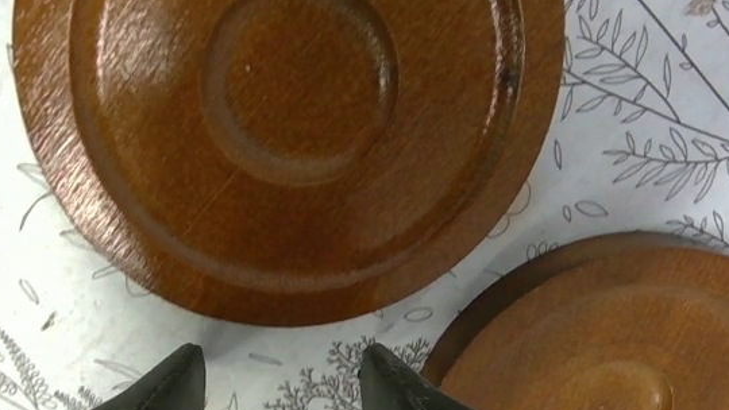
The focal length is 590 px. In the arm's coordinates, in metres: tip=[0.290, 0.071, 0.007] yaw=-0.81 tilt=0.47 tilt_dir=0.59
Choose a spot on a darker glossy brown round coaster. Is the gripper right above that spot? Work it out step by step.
Darker glossy brown round coaster: at (289, 105)
Spot straight below the gripper: (280, 345)
Gap right in the image ≈ 0.003 m
Gap up in the image ≈ 0.062 m
Image right, in the arm's axes = (cos(yaw), sin(yaw)) = (cos(-0.81), sin(-0.81)) = (0.689, -0.724)
Image up, in the arm's axes = (-sin(yaw), cos(yaw)) = (0.724, 0.689)
Move = gap right * image right + gap up * image up = 0.003 * (0.689, -0.724) + 0.062 * (0.724, 0.689) = (0.047, 0.041) m
Goal = tip + move = (0.290, 0.071) + (0.047, 0.041) = (0.337, 0.112) m
Length of the move = sqrt(0.047^2 + 0.041^2) = 0.062 m
Lined up (within 0.02 m)? 0.062 >= 0.02, so no
